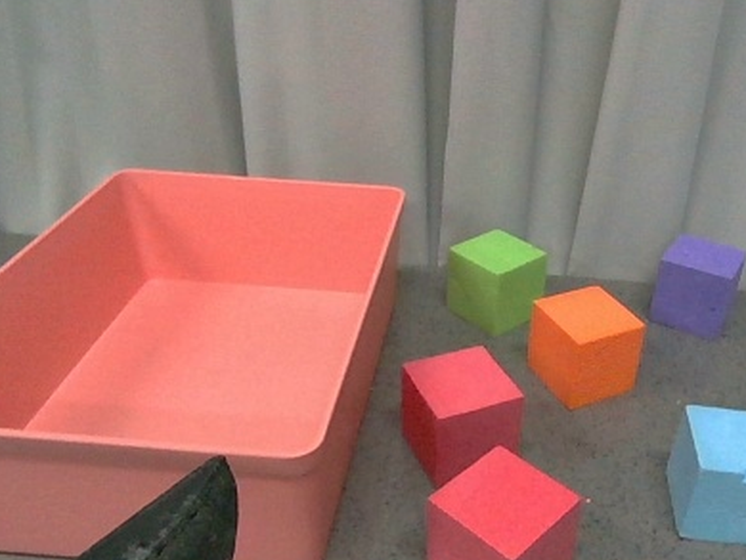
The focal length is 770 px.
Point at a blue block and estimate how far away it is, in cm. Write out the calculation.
Pixel: (733, 465)
Endpoints: (729, 540), (742, 411)
Apparent size = √((742 - 729)² + (540 - 411)²) = 130 px
Physical size ≈ 7.9 cm
Distance = focal length × physical size / apparent size = 770 × 7.9 / 130 = 46.8 cm
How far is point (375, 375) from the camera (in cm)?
58.3
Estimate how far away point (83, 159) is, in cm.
72.5
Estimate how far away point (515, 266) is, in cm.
61.7
